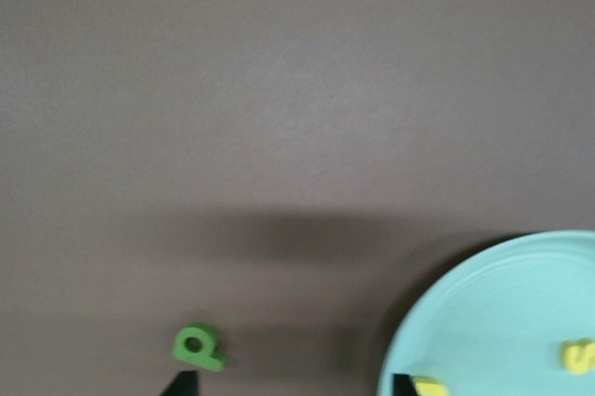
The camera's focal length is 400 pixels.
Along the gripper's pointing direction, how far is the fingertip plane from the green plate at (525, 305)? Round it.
~3 inches
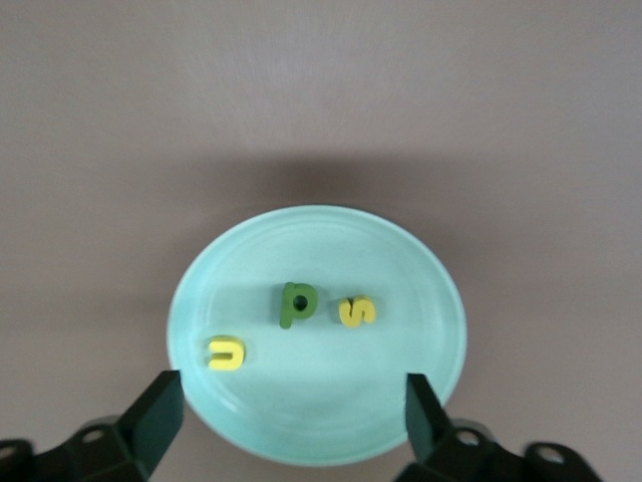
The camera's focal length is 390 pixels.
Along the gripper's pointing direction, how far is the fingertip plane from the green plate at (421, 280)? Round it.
~4 inches
